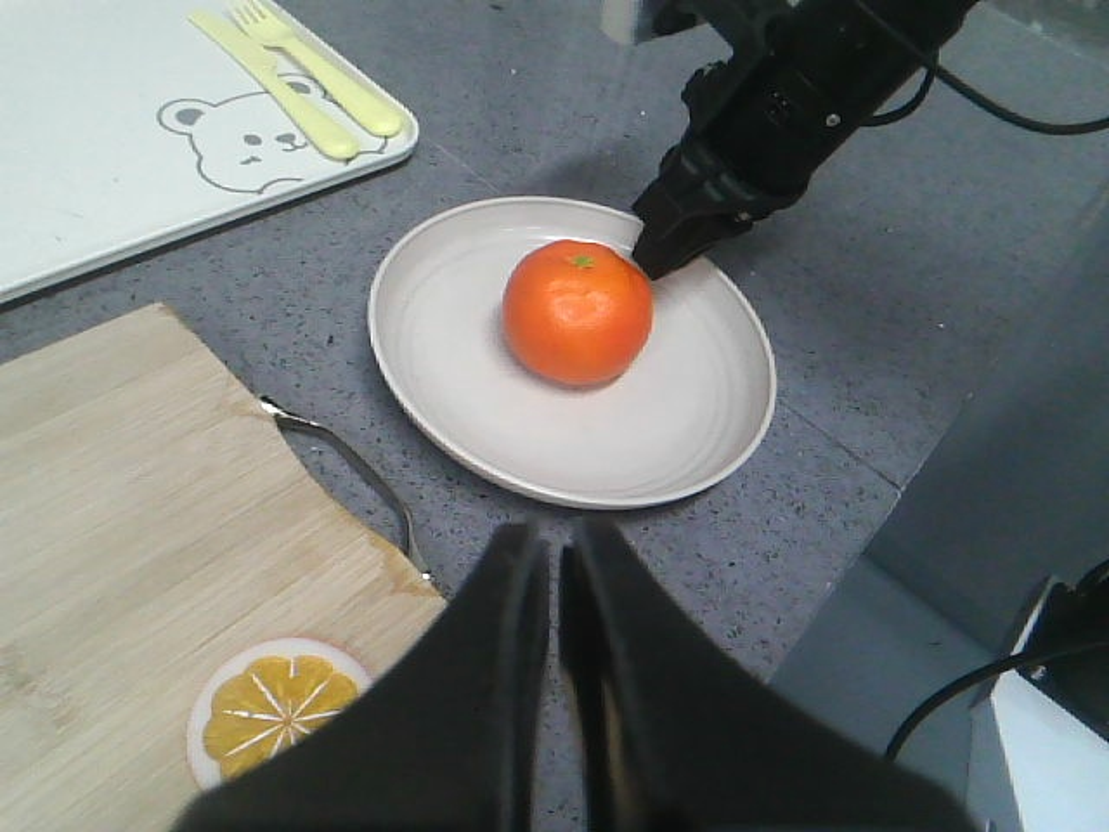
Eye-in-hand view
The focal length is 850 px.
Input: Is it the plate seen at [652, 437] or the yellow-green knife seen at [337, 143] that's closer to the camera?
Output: the plate
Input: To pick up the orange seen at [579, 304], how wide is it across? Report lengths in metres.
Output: ~0.071 m
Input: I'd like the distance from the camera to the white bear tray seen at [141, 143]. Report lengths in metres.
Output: ~0.461 m
